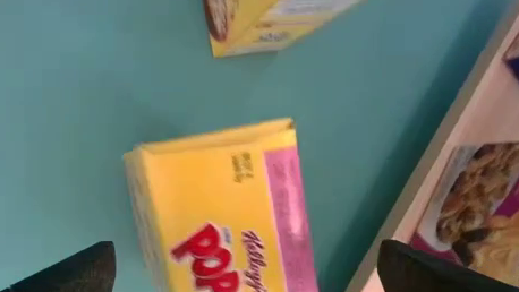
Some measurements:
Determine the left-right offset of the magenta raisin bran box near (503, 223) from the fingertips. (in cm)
Roughly 12 centimeters to the right for the magenta raisin bran box near (503, 223).

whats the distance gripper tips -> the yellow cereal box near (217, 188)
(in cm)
About 3 centimeters straight-line.

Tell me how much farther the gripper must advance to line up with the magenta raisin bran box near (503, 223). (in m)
Roughly 0.06 meters ahead of the tips.

